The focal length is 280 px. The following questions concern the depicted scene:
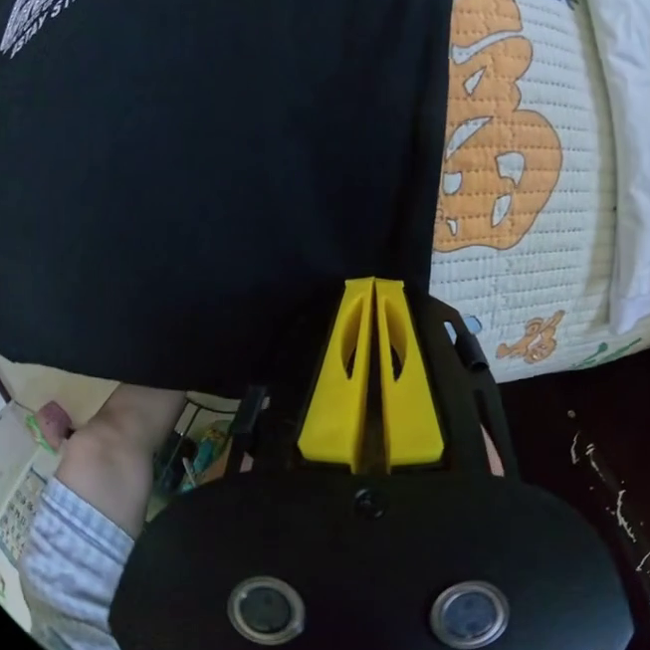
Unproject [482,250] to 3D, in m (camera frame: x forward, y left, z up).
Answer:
(0.122, -0.078, 0.037)

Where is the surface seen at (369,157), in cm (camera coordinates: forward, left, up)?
(10.3, -1.7, 7.0)

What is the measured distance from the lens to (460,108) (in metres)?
0.088

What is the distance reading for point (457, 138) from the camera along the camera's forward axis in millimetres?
97

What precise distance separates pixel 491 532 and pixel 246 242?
0.455 feet

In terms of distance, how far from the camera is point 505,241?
118 millimetres

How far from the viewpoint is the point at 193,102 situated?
95 mm

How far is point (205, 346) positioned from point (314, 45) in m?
0.167

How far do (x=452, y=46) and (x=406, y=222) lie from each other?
0.086 metres

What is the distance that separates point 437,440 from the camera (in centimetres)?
6.0

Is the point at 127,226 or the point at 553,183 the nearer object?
the point at 553,183

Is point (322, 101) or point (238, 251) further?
point (238, 251)

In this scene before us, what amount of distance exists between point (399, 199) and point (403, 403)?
8.8cm

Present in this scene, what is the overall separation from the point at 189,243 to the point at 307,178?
0.069m

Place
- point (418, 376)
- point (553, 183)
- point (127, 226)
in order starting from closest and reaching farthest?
1. point (418, 376)
2. point (553, 183)
3. point (127, 226)

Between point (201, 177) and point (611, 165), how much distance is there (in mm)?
217

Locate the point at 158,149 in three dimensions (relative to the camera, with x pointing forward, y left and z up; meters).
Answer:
(0.109, 0.085, 0.080)

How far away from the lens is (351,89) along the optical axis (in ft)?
0.289

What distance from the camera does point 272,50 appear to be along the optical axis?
0.081 m

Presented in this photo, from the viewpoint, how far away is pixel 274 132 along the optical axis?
0.334 feet

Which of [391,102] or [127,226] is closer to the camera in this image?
[391,102]

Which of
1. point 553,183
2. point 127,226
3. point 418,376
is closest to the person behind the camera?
point 418,376

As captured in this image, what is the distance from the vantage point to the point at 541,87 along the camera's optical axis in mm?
72
